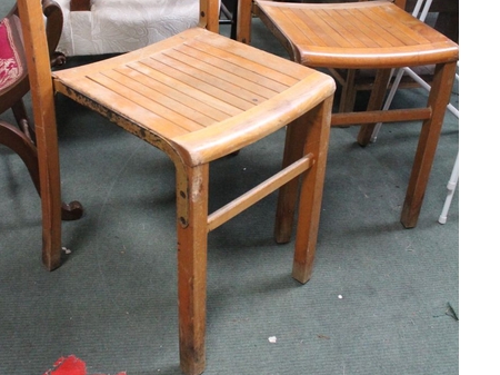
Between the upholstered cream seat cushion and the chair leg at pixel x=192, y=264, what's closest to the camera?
chair leg

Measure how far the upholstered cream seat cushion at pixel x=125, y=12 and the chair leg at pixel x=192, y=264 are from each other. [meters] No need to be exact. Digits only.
0.8

